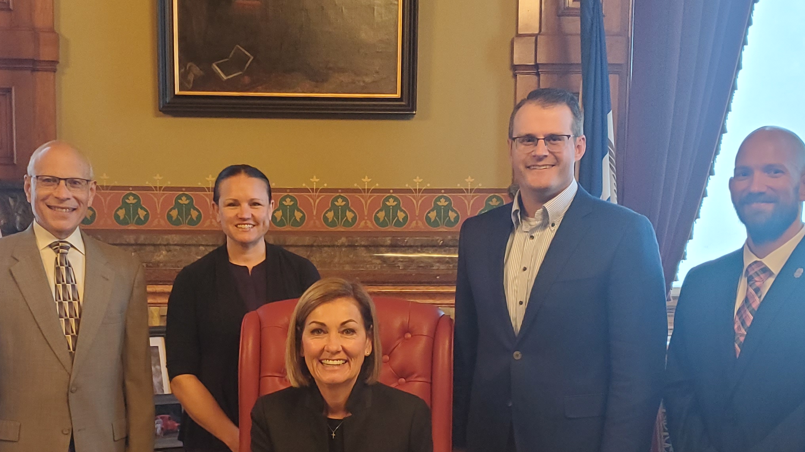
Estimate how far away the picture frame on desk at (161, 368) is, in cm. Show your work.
Endpoints: (155, 335), (162, 394)
Actual size ≈ 22.5 cm
Size in pixels = √((162 − 155)² + (394 − 335)²) = 59 px
Focal length ≈ 1060 px
Distance = focal length × actual size / size in pixels = 1060 × 22.5 / 59 = 404.2 cm
